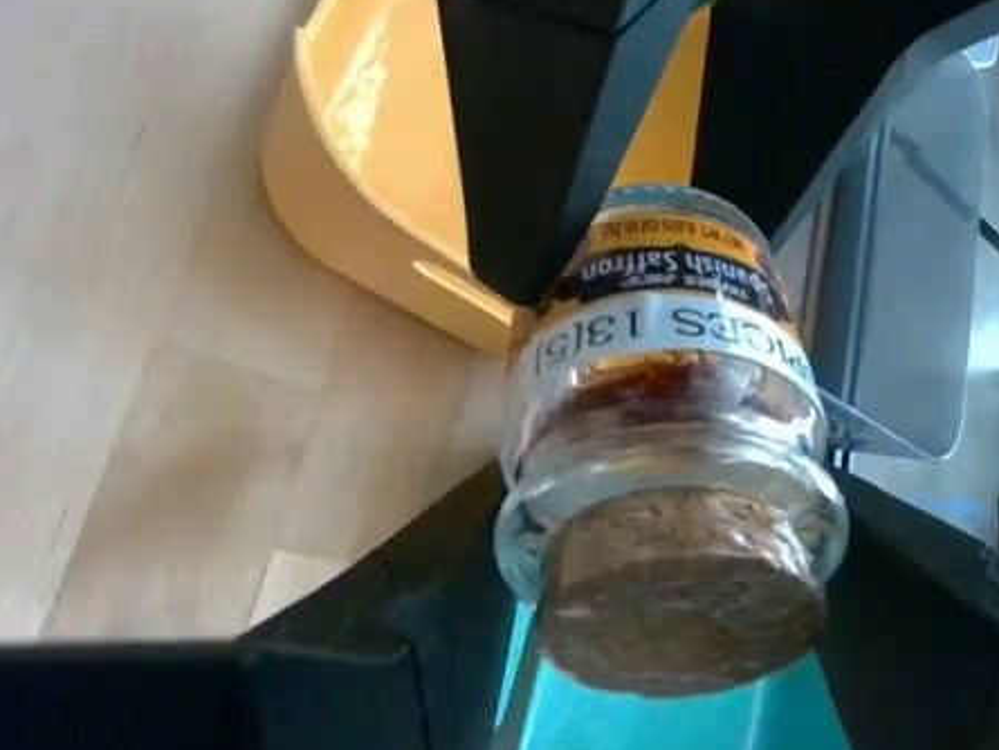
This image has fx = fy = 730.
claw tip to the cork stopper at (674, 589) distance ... 1.4 inches.
